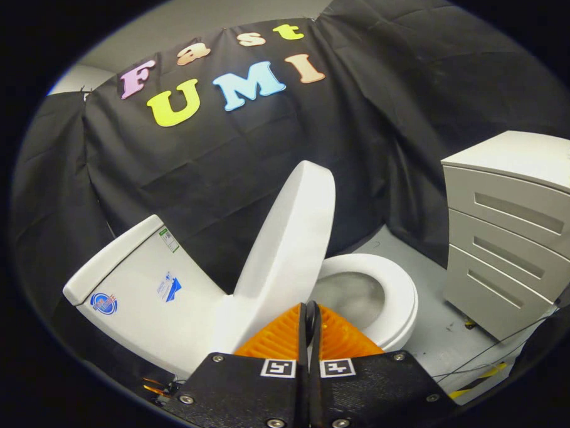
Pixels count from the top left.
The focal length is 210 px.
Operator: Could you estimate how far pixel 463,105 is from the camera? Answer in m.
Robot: About 0.488 m.
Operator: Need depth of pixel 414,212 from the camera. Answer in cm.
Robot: About 96.8 cm.
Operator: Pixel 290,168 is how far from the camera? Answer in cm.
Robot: About 101.0 cm.
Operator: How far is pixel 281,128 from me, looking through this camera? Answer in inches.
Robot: About 38.4 in.
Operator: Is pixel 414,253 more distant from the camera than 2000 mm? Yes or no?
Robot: No.
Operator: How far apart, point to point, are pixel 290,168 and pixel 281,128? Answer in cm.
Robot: About 25.1 cm.
